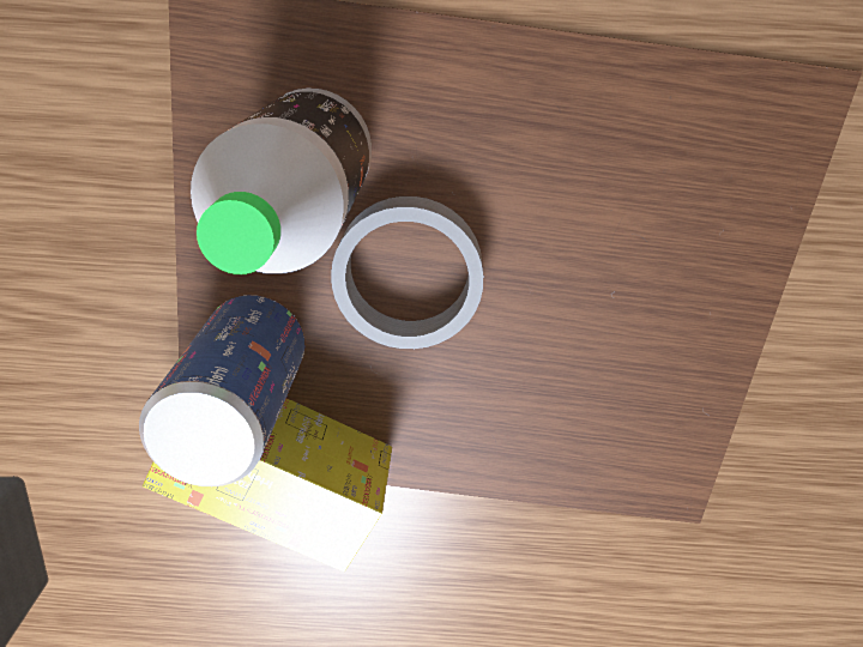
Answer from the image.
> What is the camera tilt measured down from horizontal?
65°
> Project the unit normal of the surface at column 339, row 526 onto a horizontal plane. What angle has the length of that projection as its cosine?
90°
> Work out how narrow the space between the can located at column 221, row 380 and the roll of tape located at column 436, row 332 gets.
3.6 cm
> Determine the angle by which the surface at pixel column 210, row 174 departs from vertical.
33°
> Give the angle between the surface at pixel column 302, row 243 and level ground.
57°
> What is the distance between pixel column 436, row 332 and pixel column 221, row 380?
14.1 cm
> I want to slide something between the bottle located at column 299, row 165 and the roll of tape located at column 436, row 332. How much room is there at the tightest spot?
1.3 cm
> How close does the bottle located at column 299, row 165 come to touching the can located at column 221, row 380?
6.8 cm
